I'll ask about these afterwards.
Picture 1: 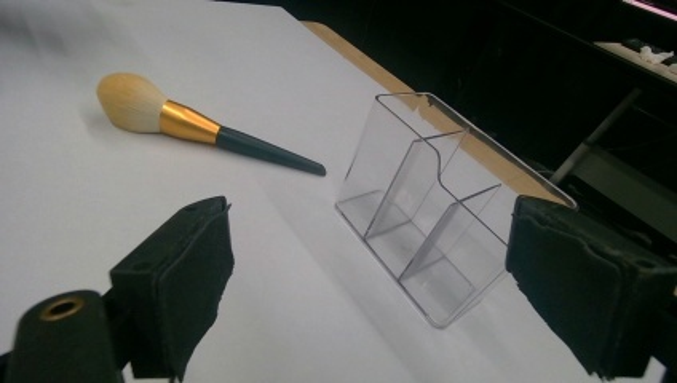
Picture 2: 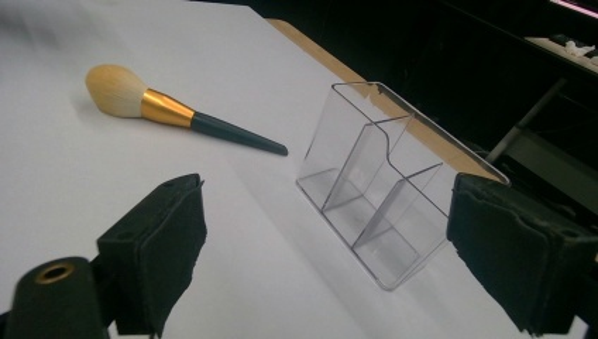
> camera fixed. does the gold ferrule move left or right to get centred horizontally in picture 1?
right
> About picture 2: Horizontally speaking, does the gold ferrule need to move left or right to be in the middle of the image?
right
